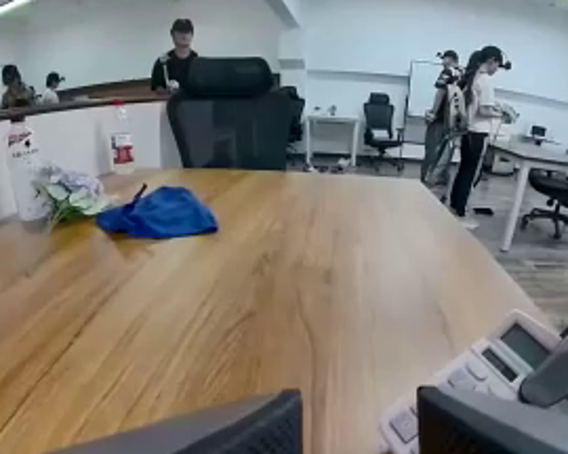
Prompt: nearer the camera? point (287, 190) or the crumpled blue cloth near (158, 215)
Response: the crumpled blue cloth near (158, 215)

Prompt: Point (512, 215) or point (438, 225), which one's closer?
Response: point (438, 225)

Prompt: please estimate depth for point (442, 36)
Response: 392.3 cm

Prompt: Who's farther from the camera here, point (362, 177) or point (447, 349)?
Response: point (362, 177)

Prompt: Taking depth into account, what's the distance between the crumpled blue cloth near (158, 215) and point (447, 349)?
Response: 50.2 cm

